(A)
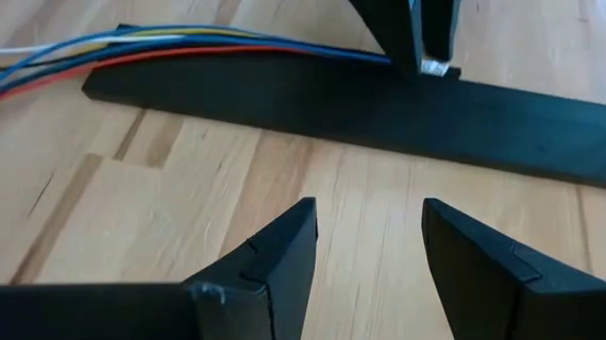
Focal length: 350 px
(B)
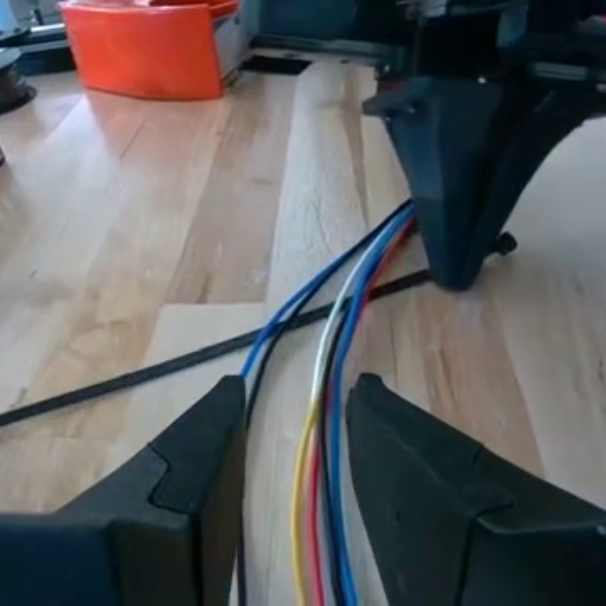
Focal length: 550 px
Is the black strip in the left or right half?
left
